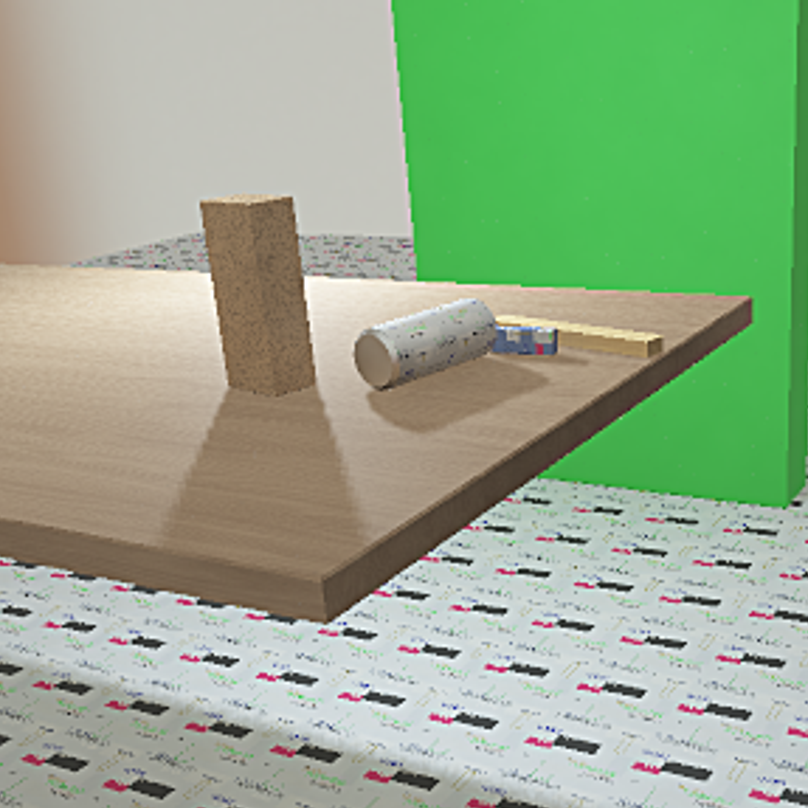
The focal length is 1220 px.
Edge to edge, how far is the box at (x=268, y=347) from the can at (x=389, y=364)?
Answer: 1.6 inches
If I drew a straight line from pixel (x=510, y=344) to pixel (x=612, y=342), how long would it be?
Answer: 3.6 inches
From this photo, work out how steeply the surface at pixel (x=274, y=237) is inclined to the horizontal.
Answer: 90 deg
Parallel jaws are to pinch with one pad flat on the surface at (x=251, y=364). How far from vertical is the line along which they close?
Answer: 90 deg
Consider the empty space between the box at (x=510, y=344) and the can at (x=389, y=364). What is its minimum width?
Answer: 0.3 inches
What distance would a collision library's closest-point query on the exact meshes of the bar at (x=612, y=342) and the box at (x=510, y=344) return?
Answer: 0.9 inches
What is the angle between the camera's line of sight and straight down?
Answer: 74 deg
